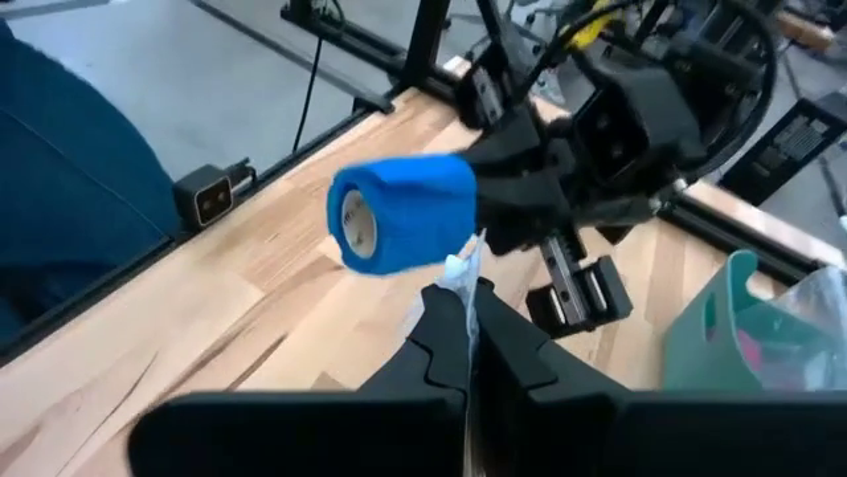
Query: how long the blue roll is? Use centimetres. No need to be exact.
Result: 7 cm
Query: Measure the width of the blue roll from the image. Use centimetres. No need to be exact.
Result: 5 cm
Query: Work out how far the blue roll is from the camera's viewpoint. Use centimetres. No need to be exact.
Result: 18 cm
